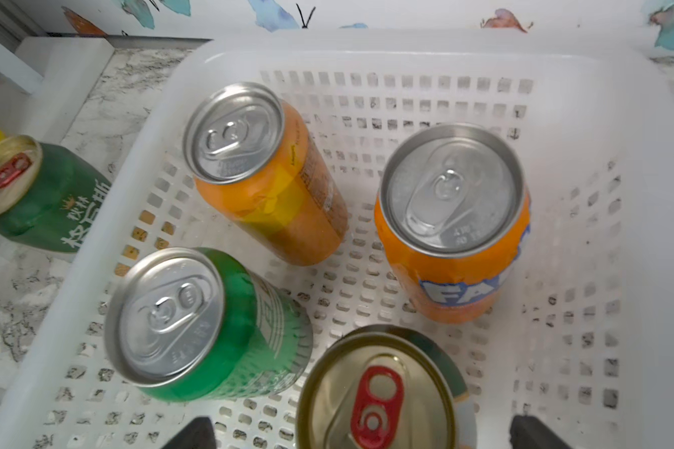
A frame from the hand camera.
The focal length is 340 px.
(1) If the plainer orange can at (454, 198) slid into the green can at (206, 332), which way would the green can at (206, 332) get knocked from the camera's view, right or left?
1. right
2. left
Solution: 2
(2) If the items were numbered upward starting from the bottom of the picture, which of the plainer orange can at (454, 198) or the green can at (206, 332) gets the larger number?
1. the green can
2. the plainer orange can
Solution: 2
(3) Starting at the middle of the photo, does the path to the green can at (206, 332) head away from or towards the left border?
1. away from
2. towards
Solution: 2
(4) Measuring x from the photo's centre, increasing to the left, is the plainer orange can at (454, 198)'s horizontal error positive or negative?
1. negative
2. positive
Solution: 1
